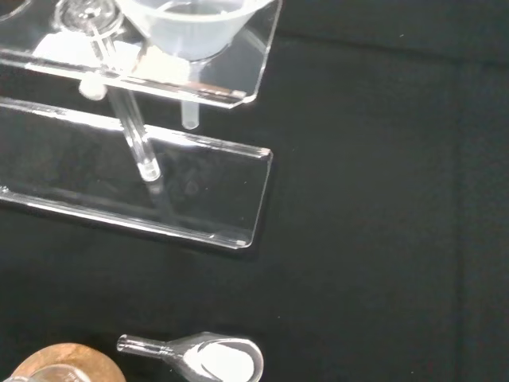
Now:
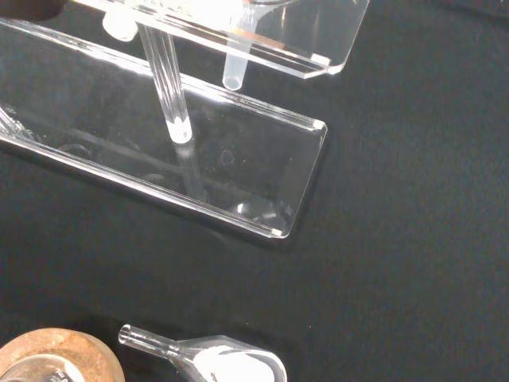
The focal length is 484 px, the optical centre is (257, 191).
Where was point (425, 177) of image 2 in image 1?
[357, 182]
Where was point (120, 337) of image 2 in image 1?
[118, 346]
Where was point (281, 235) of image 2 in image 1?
[245, 244]
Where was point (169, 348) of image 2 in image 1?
[160, 349]
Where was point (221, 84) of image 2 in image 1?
[180, 128]
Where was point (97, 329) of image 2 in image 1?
[99, 344]
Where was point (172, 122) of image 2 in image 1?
[142, 163]
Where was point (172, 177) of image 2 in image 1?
[148, 210]
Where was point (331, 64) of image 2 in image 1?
[246, 95]
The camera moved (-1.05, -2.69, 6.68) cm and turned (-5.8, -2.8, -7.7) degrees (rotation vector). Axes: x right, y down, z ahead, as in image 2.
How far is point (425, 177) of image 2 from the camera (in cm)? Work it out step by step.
Same point in image 1: (357, 182)
Lens distortion: small
Without the rotation = (357, 182) rotated by (5.8, 2.8, 7.7) degrees = (386, 148)
Shift in x = 386 - 425 = -39 px
Pixels from centre = 386 - 257 = 129 px
Depth = (focal length * move right - pixels from centre * move ahead) / shift = (484 * (-1.05) - 129 * 6.68) / (-39) = (-508.2 - 861.72) / (-39) = -1369.92 / (-39) = 35.1 cm
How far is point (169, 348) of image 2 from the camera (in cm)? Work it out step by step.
Same point in image 1: (160, 349)
Lens distortion: small
Without the rotation = (160, 349) rotated by (5.8, 2.8, 7.7) degrees = (170, 283)
Shift in y = 283 - 348 = -65 px
Pixels from centre = 283 - 191 = 92 px
Depth = (focal length * move down - pixels from centre * move ahead) / shift = (484 * (-2.69) - 92 * 6.68) / (-65) = (-1301.96 - 614.56) / (-65) = -1916.52 / (-65) = 29.5 cm
